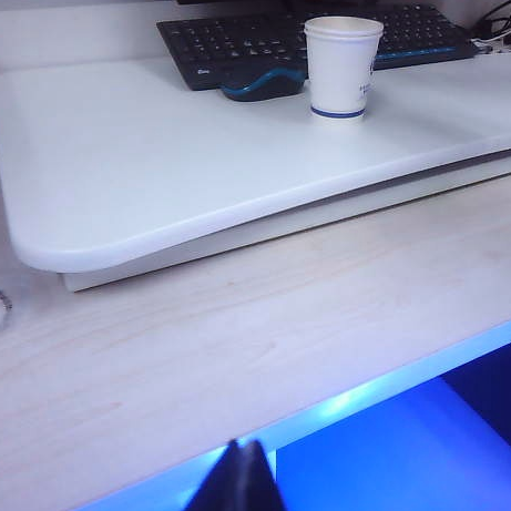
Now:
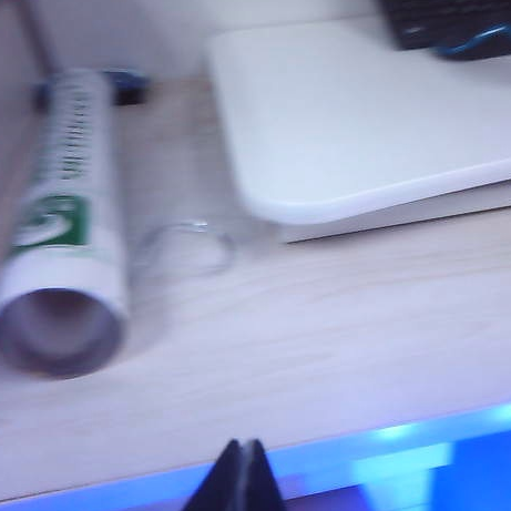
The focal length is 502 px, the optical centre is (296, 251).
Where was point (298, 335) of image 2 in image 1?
[87, 388]
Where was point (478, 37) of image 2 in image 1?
[261, 79]
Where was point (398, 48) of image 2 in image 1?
[188, 89]
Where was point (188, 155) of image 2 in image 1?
out of view
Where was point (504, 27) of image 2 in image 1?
[282, 70]
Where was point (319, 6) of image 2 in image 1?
[111, 46]
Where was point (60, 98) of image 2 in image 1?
out of view
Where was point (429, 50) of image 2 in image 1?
[217, 91]
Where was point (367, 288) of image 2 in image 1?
[162, 327]
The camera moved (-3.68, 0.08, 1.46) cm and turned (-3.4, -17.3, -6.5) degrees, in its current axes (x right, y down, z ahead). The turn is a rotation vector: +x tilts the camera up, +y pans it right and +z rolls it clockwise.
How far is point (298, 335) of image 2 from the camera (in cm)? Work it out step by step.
Same point in image 1: (87, 388)
Lens distortion: small
With the camera's turn undone = (87, 388) rotated by (3.4, 17.3, 6.5) degrees = (240, 333)
Shift in x = 240 - 298 = -58 px
Pixels from centre = 240 - 296 = -56 px
Depth = (focal length × move right - pixels from centre × move ahead) / shift = (502 × (-3.68) - (-56) × 1.46) / (-58) = (-1847.36 - (-81.76)) / (-58) = -1765.6 / (-58) = 30.4 cm
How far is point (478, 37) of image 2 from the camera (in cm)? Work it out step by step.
Same point in image 1: (261, 79)
Lens distortion: small
With the camera's turn undone = (261, 79) rotated by (3.4, 17.3, 6.5) degrees = (438, 45)
Shift in x = 438 - 478 = -40 px
Pixels from centre = 438 - 296 = 142 px
Depth = (focal length × move right - pixels from centre × move ahead) / shift = (502 × (-3.68) - 142 × 1.46) / (-40) = (-1847.36 - 207.32) / (-40) = -2054.68 / (-40) = 51.4 cm
